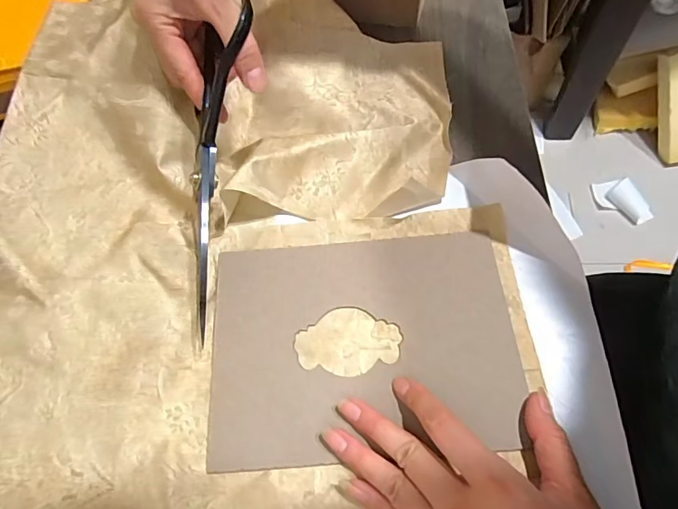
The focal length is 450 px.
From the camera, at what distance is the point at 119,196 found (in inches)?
13.77

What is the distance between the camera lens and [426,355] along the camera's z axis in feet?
0.99

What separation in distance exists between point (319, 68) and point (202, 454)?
12.65 inches

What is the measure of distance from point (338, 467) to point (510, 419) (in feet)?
0.36

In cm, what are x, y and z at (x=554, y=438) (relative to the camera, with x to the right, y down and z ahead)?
(12.2, 10.4, 25.5)

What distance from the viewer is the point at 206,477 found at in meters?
0.28

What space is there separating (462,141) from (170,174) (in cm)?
23.6

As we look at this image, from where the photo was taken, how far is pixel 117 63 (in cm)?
34.6

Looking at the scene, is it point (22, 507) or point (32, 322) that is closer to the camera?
point (22, 507)

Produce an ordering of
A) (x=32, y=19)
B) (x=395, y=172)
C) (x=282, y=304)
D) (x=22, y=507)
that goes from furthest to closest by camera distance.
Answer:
(x=32, y=19) → (x=395, y=172) → (x=282, y=304) → (x=22, y=507)

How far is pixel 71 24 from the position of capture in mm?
350

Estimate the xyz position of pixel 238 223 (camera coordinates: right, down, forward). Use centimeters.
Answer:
(-7.9, -2.5, 35.7)

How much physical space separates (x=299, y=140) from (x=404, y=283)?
135 millimetres

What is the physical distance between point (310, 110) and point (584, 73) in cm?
105.8

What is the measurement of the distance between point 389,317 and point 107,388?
189 mm

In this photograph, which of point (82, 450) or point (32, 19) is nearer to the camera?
point (82, 450)

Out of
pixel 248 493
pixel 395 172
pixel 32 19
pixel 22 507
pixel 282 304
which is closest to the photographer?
pixel 22 507

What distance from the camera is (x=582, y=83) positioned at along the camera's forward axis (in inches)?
46.01

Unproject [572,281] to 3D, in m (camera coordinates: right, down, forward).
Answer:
(0.163, 0.019, 0.314)

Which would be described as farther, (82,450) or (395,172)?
(395,172)

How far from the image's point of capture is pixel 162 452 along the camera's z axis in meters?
0.28

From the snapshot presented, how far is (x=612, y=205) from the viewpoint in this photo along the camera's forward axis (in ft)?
3.80

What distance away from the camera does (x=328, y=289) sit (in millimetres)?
324
